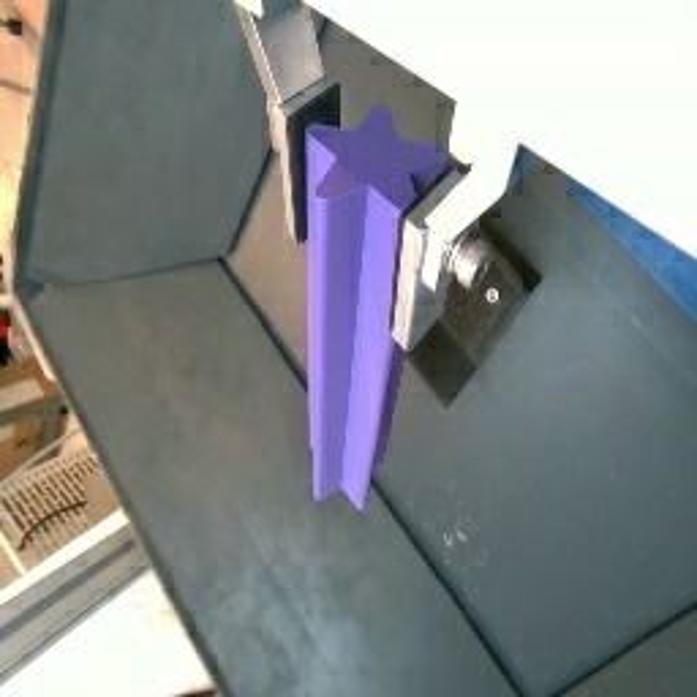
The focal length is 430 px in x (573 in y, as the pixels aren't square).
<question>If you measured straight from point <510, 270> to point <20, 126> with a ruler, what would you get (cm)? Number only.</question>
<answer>284.3</answer>
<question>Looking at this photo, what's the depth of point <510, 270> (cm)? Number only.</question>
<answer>29.2</answer>
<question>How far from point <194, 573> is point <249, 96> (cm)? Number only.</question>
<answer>36.4</answer>
